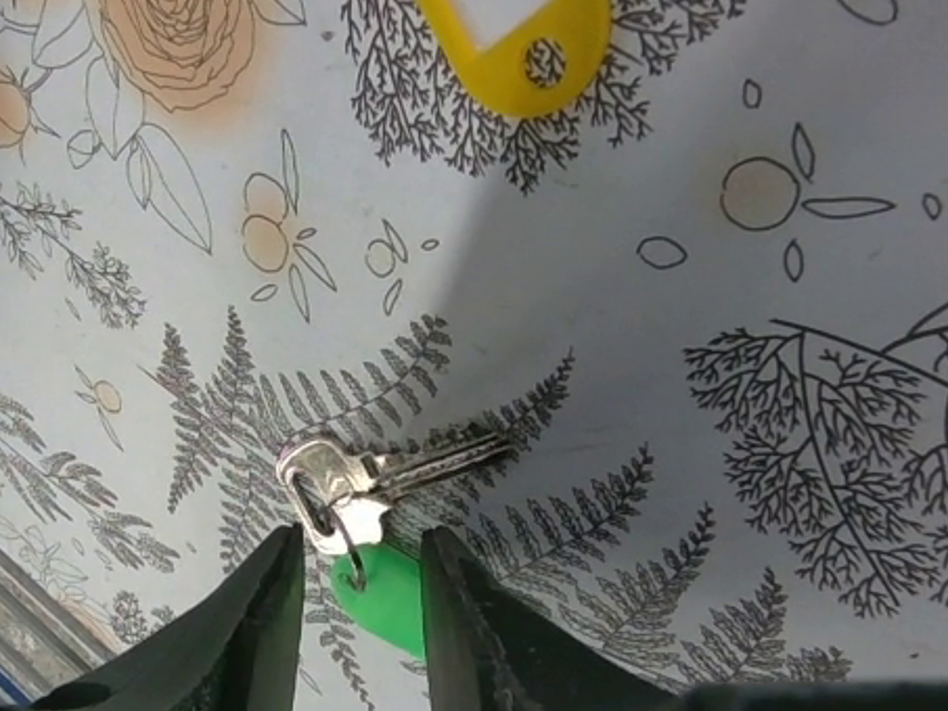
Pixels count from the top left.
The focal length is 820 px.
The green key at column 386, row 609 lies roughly 21 millimetres from the fingertips.
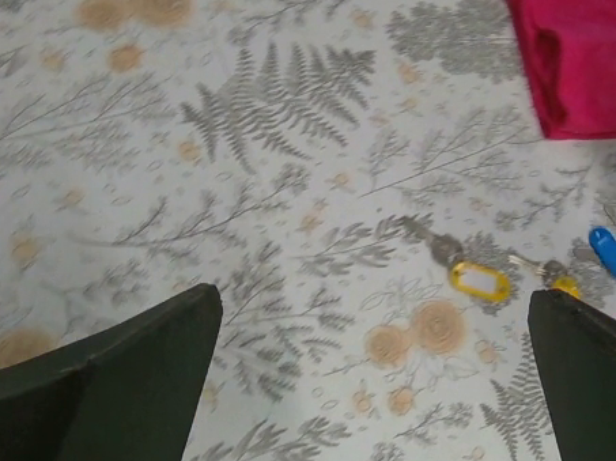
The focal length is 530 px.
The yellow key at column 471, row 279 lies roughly 252 millimetres from the fingertips.
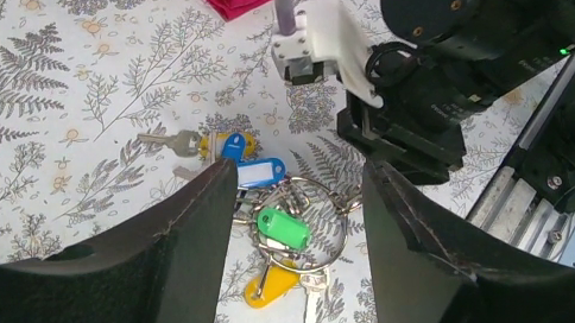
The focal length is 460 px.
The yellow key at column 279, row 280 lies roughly 250 millimetres from the fingertips.
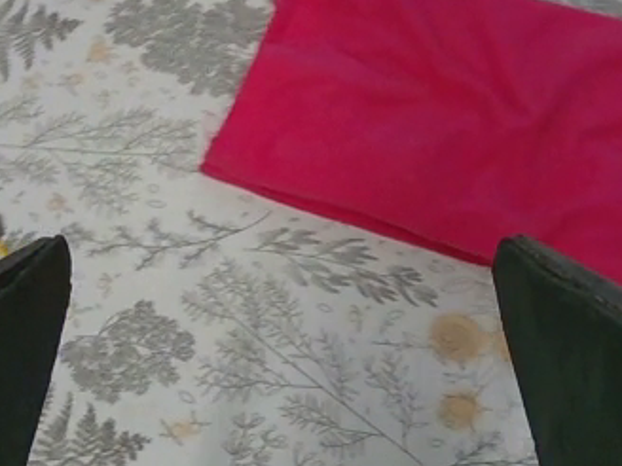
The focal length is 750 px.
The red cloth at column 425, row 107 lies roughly 324 millimetres from the fingertips.
